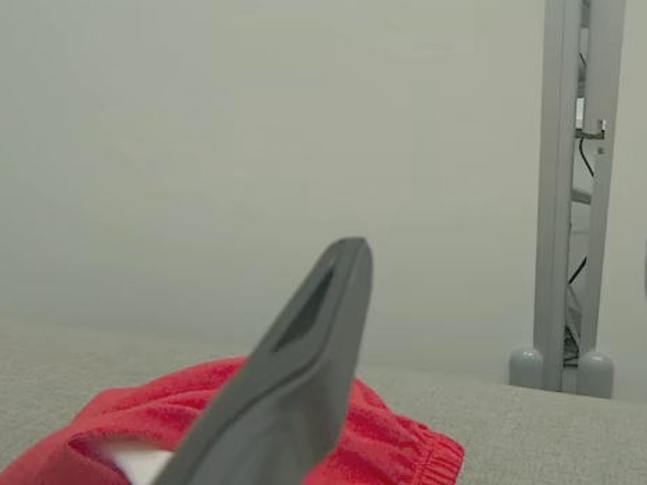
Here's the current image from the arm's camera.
Prompt: At what distance from the camera does the spot at pixel 529,426 appear?
[A] 19 centimetres
[B] 41 centimetres
Response: B

Prompt: is the spot at pixel 646,394 closer than 50 centimetres to the camera
[A] No
[B] Yes
Response: A

Prompt: Of the spot at pixel 284,453 and the spot at pixel 453,423, which lies nearer to the camera?
[A] the spot at pixel 284,453
[B] the spot at pixel 453,423
Response: A

